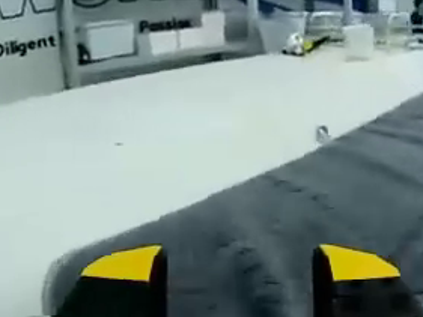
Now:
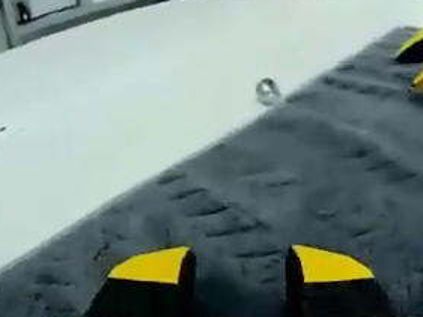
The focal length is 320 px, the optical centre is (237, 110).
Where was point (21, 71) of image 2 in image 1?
[113, 104]
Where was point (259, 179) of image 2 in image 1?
[322, 176]
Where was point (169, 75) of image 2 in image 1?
[250, 119]
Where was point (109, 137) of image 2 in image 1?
[216, 153]
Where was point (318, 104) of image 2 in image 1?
[357, 141]
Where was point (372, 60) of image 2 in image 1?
[398, 115]
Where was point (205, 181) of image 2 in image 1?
[290, 176]
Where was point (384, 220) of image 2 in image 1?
[394, 196]
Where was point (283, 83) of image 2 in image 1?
[334, 128]
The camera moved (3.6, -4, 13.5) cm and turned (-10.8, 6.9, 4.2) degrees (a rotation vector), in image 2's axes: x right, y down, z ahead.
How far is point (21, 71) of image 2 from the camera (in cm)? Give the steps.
In image 1: (113, 104)
Lens distortion: too large to triangulate
Estimated depth: about 48.6 cm
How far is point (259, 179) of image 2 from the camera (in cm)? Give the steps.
In image 1: (322, 176)
Lens distortion: small
With the camera's turn undone = (322, 176) rotated by (10.8, -6.9, -4.2) degrees = (283, 109)
Parallax in y = 109 - 179 = -70 px
Pixels from centre = 109 - 110 = -1 px
Depth = (focal length * move down - pixels from centre * move ahead) / parallax = (320 * (-4) - (-1) * 13.5) / (-70) = (-1280 - (-13.5)) / (-70) = -1266.5 / (-70) = 18.1 cm
